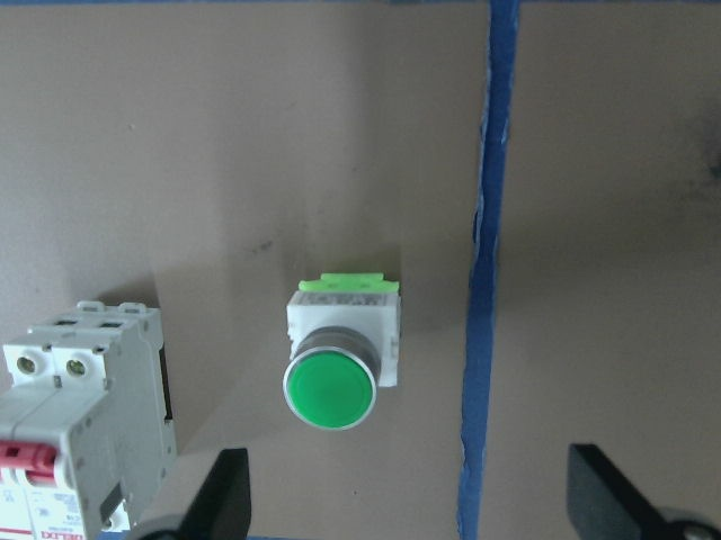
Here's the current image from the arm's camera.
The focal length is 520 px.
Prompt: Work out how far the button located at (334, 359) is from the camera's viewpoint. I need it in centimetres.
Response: 14.7 centimetres

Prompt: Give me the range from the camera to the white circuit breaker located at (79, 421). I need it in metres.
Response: 0.164 metres

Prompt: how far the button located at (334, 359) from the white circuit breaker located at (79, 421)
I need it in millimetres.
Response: 86 millimetres

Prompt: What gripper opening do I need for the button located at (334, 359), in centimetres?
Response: 2.6 centimetres

